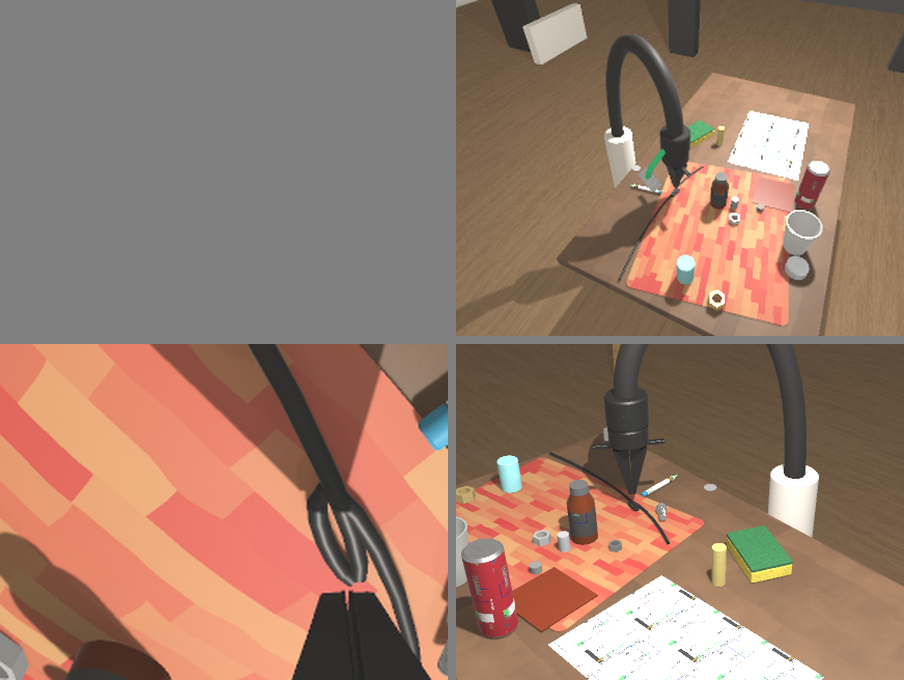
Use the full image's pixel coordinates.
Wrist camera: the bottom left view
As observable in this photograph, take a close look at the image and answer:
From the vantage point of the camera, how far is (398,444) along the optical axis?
9.9cm

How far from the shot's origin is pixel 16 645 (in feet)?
0.599

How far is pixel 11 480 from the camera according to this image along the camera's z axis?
0.419 ft

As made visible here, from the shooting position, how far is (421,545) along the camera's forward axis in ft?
0.377

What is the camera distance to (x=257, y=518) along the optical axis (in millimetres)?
119

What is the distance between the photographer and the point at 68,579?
5.82 inches

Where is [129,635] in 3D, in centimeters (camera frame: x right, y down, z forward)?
(-3.9, 4.9, 15.9)

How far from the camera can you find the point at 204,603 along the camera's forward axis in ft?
0.464

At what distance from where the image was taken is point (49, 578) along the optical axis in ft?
0.491

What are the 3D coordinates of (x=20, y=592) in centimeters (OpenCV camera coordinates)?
(-8.6, 3.5, 15.9)

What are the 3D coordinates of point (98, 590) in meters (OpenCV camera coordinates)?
(-0.047, 0.029, 0.148)

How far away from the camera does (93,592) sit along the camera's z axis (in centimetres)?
14.9
